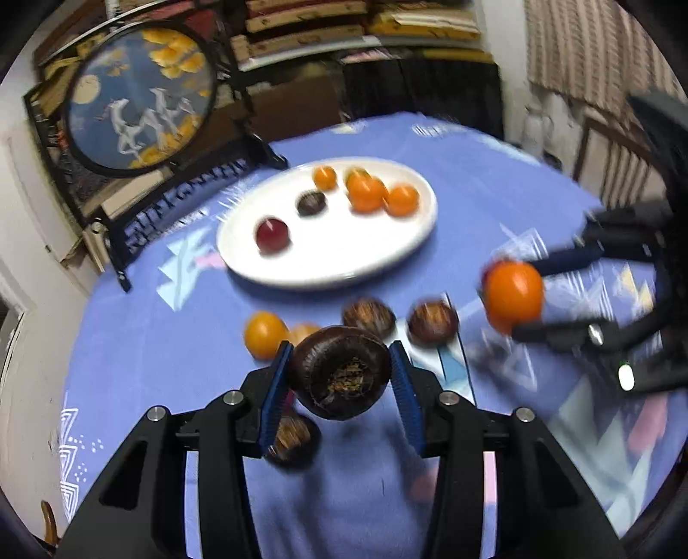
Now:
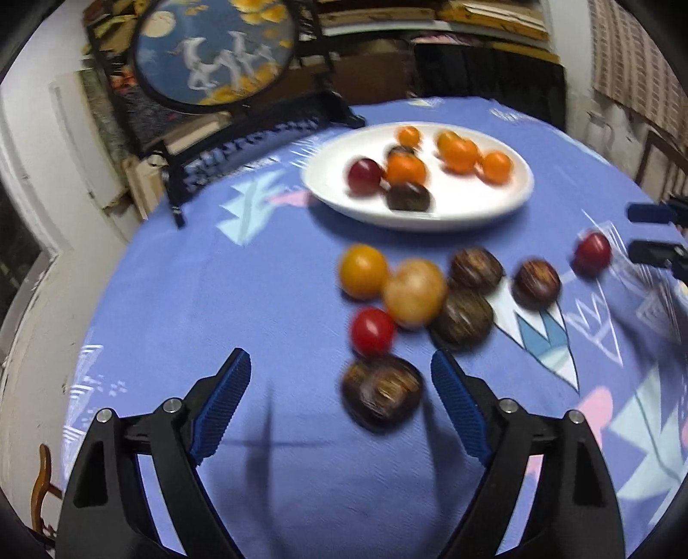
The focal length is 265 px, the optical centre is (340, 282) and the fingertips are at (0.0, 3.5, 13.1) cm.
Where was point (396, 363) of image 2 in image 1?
[291, 417]
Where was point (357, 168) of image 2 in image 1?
[264, 229]
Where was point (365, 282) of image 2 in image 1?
[265, 347]
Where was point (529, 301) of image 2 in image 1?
[424, 342]
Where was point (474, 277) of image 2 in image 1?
[362, 331]
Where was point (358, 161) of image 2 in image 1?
[265, 221]
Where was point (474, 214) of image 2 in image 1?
[369, 267]
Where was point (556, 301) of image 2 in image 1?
[457, 335]
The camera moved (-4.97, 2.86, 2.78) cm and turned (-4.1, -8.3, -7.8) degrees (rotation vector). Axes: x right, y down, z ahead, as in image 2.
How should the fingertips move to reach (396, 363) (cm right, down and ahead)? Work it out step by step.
In image 1: (291, 417)
Lens distortion: too large to triangulate
Depth ~ 13.2 cm
Right of the camera ~ 3.0 cm
Down from the camera ~ 4.2 cm
From the fingertips = (right, down, depth) - fingertips = (3.0, 4.2, 13.2) - (0.0, 3.5, 13.1) = (3.0, 0.7, 0.1) cm
Between the fingers? maybe
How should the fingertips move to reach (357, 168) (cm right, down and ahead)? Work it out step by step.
In image 1: (264, 229)
Lens distortion: too large to triangulate
Depth ~ 24.1 cm
Right of the camera ~ 1.7 cm
Down from the camera ~ -11.2 cm
From the fingertips = (right, down, depth) - fingertips = (1.7, -11.2, 24.1) - (0.0, 3.5, 13.1) = (1.7, -14.7, 11.0) cm
Between the fingers? no
